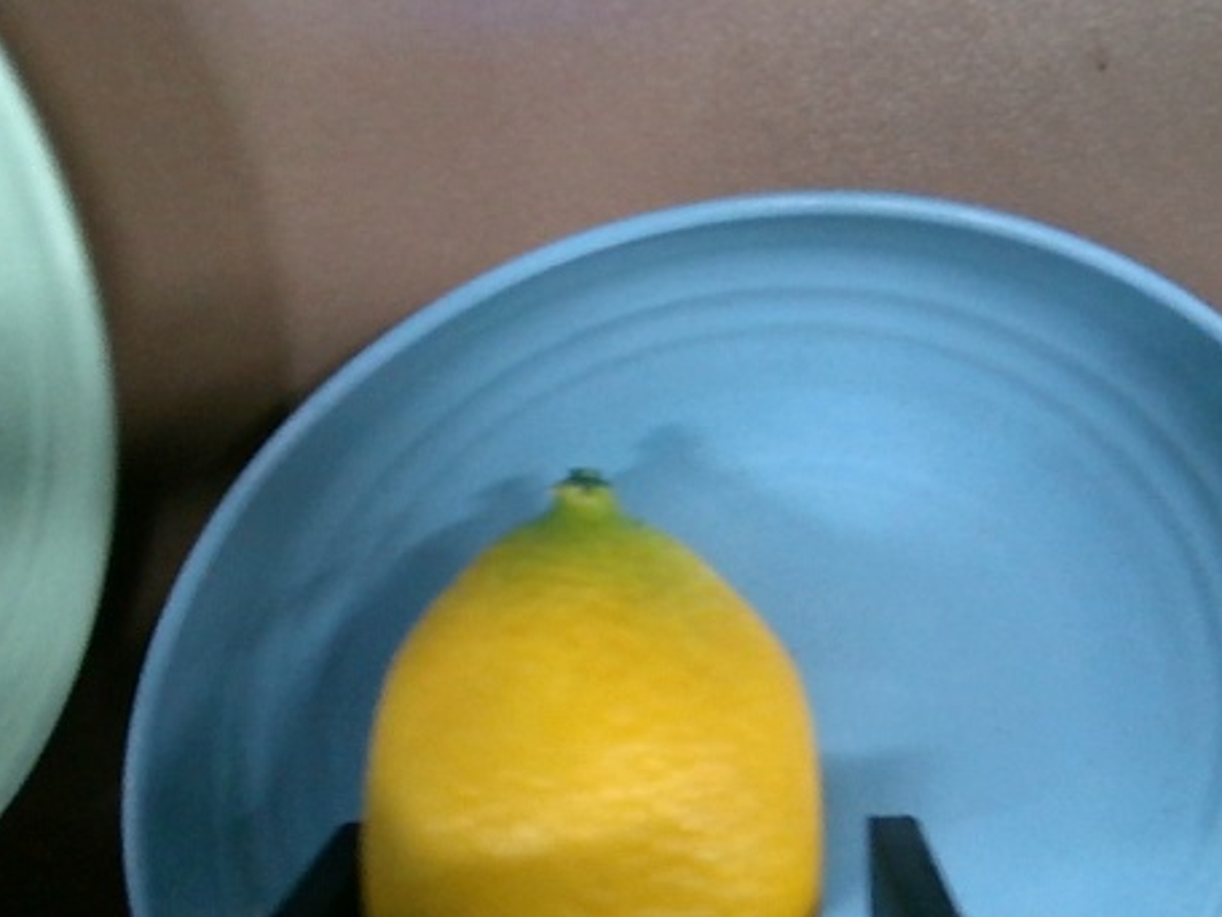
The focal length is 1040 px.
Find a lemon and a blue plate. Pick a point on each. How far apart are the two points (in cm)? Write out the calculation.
Lemon: pixel (590, 792), depth ≈ 11.3 cm
Blue plate: pixel (1043, 551), depth ≈ 16.2 cm
Difference in the image plane ≈ 6.9 cm
Depth difference = 16.2 - 11.3 = 4.9 cm
Total distance = sqrt(difference in the image plane^2 + depth difference^2) = sqrt(6.9^2 + 4.9^2) = 8.5 cm
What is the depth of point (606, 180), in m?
0.152
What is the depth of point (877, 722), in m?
0.169
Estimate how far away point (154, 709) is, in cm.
13.5
